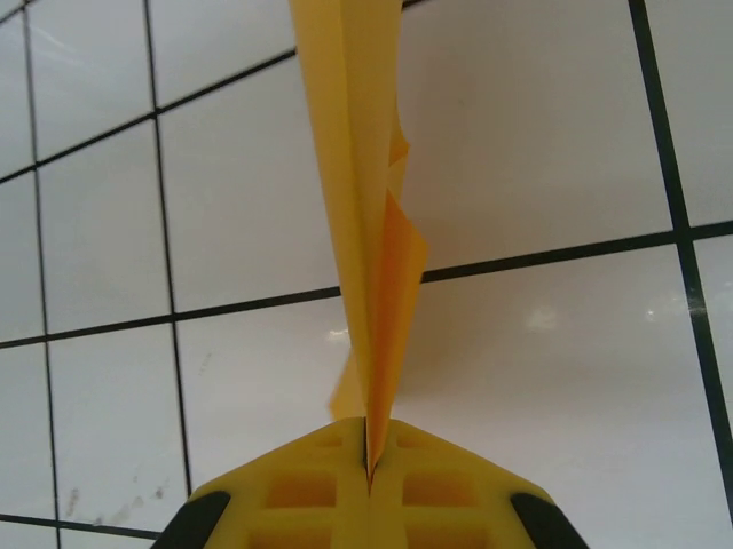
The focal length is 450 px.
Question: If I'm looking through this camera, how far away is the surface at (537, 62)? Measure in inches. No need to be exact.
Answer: about 6 in

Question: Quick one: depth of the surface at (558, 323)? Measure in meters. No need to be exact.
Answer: about 0.14 m

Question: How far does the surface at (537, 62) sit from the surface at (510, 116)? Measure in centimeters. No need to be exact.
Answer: about 2 cm

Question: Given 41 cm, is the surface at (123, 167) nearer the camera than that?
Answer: yes

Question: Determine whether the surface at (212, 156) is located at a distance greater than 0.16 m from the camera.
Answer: yes

